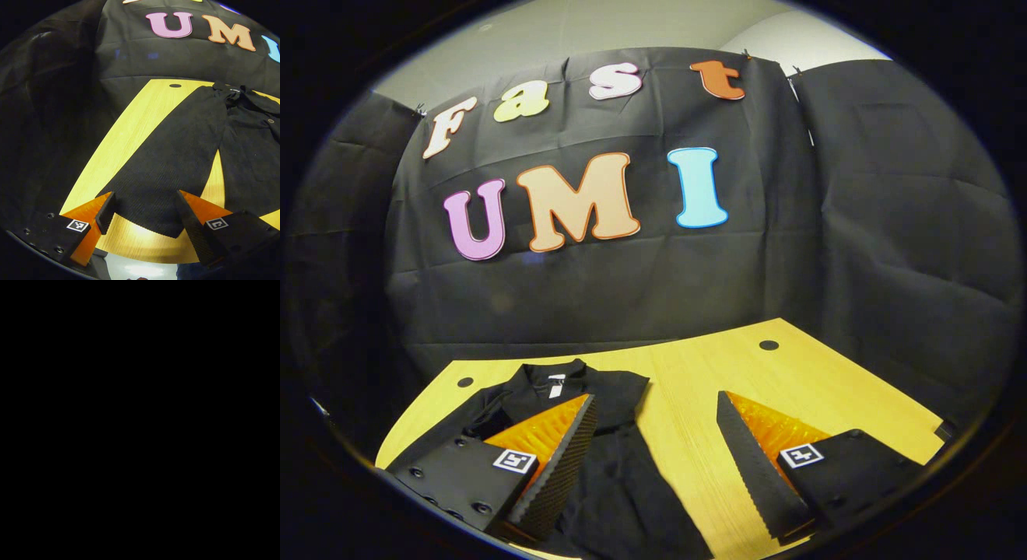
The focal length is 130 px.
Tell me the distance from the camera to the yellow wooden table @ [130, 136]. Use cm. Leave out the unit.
22.9
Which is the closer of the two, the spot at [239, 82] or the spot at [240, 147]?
spot at [240, 147]
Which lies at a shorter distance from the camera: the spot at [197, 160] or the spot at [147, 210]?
spot at [147, 210]
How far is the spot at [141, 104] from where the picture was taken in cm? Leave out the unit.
32.7
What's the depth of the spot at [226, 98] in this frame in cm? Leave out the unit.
25.3
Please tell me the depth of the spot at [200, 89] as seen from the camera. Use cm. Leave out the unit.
35.9
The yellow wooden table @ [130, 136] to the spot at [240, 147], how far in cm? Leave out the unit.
20.8
